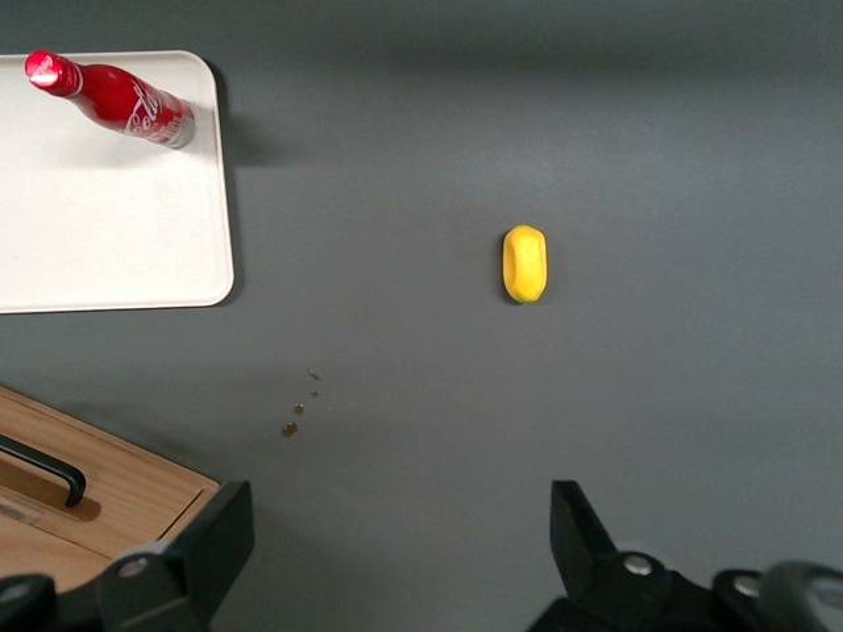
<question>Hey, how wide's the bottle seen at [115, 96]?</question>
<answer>4.9 centimetres</answer>
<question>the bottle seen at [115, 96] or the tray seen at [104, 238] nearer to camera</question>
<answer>the bottle</answer>
